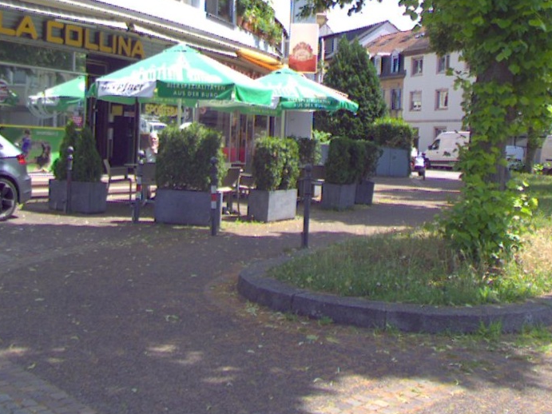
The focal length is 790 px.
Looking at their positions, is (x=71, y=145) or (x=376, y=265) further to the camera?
(x=71, y=145)

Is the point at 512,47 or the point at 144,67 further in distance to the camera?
the point at 144,67

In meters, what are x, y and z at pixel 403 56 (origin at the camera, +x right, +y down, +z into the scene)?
(11.62, -13.43, 73.62)

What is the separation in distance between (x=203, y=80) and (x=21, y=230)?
153 inches

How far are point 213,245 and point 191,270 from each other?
172 centimetres

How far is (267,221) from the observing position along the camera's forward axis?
12.7 metres

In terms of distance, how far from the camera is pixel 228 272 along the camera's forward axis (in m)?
8.01

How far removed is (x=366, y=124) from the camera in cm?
3473

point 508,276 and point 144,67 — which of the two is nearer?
point 508,276

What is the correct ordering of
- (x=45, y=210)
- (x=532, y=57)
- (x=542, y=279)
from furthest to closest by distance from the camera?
(x=45, y=210) > (x=532, y=57) > (x=542, y=279)

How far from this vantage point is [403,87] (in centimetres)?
7320

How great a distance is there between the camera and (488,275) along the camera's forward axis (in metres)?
7.18

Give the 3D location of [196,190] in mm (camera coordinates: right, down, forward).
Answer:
(-1173, -239, 11647)

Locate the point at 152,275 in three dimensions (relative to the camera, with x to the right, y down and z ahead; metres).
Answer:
(-1.21, 0.64, 7.74)

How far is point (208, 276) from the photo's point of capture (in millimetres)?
7759

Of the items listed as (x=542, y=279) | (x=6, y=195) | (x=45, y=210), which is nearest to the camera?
(x=542, y=279)

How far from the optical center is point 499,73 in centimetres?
812

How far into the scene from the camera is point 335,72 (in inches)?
1418

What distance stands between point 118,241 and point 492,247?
4.45 m

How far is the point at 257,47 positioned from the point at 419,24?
17021 millimetres

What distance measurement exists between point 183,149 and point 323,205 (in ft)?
15.1

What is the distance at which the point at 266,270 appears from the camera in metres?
7.20

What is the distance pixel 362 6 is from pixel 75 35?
7432 millimetres
